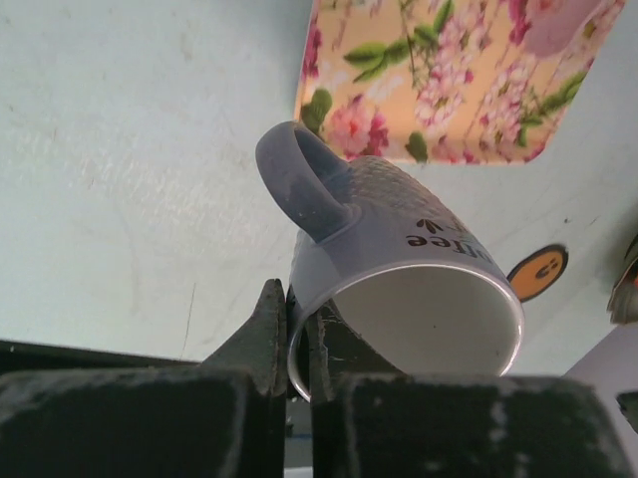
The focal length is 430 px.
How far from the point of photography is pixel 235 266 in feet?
0.970

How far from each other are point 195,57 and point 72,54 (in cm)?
5.4

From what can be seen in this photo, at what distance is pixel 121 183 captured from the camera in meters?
0.228

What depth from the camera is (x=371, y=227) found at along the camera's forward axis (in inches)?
4.58

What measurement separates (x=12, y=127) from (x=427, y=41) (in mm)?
220

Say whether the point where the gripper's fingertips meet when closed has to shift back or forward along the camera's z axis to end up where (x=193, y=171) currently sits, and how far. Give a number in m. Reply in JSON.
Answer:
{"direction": "forward", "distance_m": 0.092}

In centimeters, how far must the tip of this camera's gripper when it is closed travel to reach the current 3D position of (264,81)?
13.0

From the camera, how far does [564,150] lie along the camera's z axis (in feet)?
1.209

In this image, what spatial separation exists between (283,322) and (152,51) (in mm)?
158

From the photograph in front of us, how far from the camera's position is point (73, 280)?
25.0cm

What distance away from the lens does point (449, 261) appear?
4.23 inches

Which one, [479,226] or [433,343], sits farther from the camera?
[479,226]

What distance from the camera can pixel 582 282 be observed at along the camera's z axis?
54.0 cm

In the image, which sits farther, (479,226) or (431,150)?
(479,226)

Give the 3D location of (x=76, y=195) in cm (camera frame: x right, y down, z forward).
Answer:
(-12.8, -2.3, 22.1)

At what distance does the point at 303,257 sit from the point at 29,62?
0.517 ft

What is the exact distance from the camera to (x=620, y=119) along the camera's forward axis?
14.72 inches

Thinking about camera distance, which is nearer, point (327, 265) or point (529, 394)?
point (529, 394)

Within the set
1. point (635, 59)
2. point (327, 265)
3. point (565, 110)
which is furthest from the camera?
point (635, 59)

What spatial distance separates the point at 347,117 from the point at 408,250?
168 millimetres

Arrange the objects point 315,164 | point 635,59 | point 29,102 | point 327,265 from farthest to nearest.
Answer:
point 635,59, point 29,102, point 315,164, point 327,265

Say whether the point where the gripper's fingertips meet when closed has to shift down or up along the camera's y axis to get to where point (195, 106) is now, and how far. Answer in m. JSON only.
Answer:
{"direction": "up", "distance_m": 0.087}

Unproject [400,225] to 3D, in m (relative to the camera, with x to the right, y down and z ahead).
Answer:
(0.022, -0.004, 0.117)

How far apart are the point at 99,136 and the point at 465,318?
0.188 metres

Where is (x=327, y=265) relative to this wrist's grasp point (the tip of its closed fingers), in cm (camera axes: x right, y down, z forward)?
(0.8, -1.1, -3.8)

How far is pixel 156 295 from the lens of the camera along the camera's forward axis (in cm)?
28.2

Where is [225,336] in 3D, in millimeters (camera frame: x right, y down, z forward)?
(-73, 76, 332)
